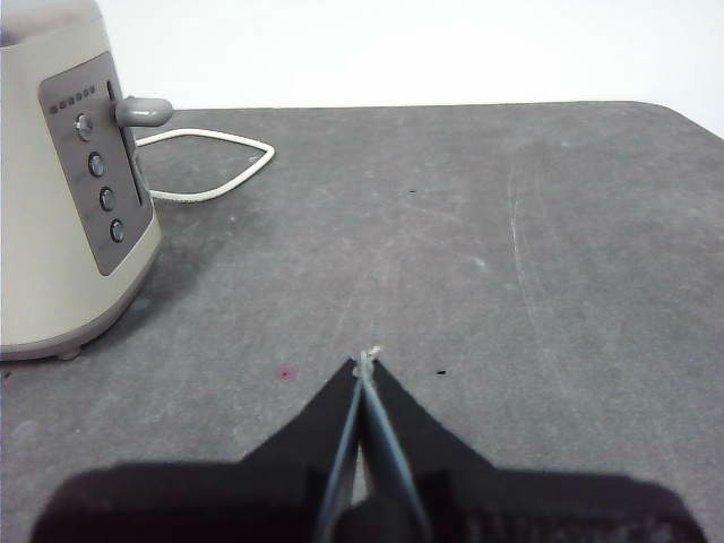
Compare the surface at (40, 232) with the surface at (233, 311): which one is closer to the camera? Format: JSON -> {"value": "surface at (40, 232)"}
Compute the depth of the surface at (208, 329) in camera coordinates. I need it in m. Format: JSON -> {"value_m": 0.323}
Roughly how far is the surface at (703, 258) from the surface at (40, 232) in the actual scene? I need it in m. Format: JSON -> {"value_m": 0.433}
